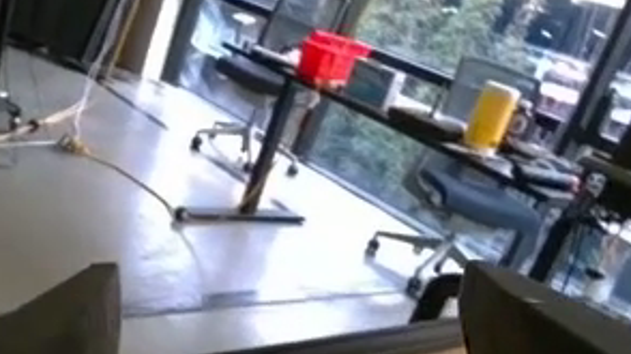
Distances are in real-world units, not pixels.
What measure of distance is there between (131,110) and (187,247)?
1883 mm

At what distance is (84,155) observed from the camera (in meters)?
3.318

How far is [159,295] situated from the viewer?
7.507ft

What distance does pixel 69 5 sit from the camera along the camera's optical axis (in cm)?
465.6

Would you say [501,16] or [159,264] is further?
[501,16]

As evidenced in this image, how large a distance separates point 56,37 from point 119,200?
7.441ft

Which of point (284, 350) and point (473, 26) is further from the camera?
point (473, 26)

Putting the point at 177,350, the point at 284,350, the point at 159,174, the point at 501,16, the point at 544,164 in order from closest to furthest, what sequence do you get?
the point at 284,350 < the point at 177,350 < the point at 544,164 < the point at 159,174 < the point at 501,16

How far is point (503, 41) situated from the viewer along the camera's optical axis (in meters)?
3.807

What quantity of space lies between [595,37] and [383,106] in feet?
5.332

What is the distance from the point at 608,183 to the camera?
1.196 m

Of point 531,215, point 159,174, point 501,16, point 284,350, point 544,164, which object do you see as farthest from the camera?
point 501,16

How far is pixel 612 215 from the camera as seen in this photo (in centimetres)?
126.2

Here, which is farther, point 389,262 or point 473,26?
point 473,26

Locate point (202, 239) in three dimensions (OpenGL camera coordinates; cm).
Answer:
(-47.9, -26.1, -287.7)

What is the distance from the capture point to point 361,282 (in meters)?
3.094

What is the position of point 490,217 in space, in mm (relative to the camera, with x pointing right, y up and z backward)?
(731, -175, -3109)

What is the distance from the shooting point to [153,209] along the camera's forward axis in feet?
9.783

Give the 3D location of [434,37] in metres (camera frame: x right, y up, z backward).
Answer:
(0.646, 0.781, -4.027)

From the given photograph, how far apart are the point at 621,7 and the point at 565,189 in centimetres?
176.5

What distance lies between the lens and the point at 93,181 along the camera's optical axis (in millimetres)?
3027

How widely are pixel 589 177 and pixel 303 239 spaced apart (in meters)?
2.164

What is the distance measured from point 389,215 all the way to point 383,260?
1.924 ft
